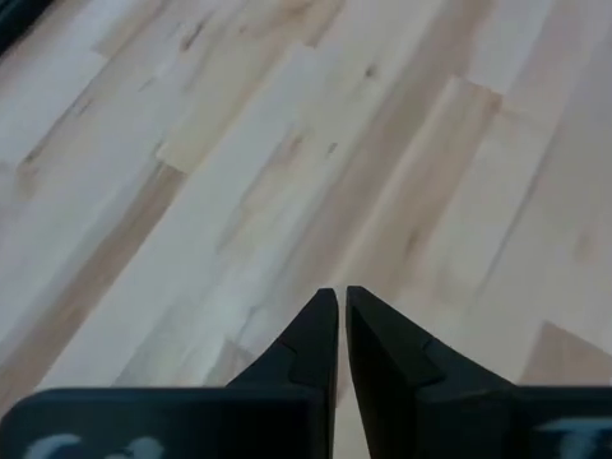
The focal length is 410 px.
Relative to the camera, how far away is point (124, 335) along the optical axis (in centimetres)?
27.8

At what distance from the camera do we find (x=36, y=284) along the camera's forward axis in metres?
0.29

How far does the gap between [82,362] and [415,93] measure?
313 mm

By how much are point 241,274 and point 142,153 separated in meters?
0.13

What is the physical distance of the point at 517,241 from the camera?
282 millimetres

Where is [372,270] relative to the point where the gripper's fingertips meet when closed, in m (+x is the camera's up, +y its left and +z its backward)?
(-0.008, -0.037, -0.173)

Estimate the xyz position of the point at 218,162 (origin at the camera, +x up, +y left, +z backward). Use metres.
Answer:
(0.052, 0.067, -0.318)

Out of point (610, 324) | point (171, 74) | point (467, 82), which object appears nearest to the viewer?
point (610, 324)

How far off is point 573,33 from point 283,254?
11.65 inches

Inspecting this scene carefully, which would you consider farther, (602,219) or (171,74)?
(171,74)

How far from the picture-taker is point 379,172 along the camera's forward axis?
30.6cm

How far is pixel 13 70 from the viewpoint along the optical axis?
0.36m

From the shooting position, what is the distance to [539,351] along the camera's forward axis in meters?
0.26

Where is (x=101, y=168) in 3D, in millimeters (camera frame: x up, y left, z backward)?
(48, 162, -323)

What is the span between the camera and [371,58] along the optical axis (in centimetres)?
34.2

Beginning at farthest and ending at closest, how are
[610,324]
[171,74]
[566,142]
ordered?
[171,74] > [566,142] > [610,324]

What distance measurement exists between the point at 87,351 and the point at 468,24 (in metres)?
0.39

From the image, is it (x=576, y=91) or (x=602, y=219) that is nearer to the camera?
(x=602, y=219)

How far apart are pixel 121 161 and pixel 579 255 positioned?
1.115 feet

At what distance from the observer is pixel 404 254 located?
11.20 inches

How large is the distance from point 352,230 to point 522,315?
0.12 meters

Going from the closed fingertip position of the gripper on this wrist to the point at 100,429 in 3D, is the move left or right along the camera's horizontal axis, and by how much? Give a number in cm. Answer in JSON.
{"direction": "left", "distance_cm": 2.7}

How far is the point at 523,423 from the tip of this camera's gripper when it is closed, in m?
0.07

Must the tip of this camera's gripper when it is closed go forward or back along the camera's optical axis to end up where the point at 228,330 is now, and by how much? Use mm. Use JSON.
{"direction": "forward", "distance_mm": 165}

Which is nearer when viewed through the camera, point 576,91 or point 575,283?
point 575,283

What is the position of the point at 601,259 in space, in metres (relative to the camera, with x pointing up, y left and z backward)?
(-0.020, -0.196, -0.274)

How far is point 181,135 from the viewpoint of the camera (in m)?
0.33
